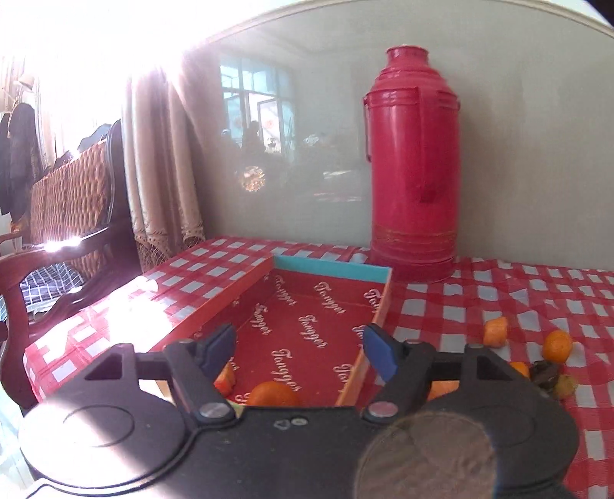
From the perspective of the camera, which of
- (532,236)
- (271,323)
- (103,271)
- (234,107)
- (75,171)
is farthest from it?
(75,171)

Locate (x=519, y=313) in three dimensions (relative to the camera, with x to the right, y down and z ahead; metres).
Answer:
(0.292, 0.070, 0.294)

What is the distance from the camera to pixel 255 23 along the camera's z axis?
500 mm

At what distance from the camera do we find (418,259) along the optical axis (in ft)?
1.31

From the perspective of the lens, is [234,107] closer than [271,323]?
No

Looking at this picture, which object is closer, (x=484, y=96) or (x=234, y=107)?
(x=484, y=96)

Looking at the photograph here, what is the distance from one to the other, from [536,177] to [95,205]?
1149 millimetres

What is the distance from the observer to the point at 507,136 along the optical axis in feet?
1.25

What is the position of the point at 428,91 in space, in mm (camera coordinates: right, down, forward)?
(155, -205, 277)

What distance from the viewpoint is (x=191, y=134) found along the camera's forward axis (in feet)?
2.20

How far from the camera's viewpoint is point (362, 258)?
1.642ft

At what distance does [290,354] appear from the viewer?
0.29 m

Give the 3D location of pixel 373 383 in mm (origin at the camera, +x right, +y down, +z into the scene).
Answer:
(69, 114, 243)

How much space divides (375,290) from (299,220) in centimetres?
32.8

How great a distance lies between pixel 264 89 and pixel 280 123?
0.10 meters

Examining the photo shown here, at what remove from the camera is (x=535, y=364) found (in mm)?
188

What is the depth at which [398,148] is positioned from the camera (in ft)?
1.17

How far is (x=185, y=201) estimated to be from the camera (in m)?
0.68

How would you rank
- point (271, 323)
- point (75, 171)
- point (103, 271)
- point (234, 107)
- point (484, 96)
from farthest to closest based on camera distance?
point (75, 171)
point (103, 271)
point (234, 107)
point (484, 96)
point (271, 323)

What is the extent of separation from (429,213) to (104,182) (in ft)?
2.86

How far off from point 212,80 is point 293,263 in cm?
55.8

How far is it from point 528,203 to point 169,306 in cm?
65.3

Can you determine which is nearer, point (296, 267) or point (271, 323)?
point (271, 323)
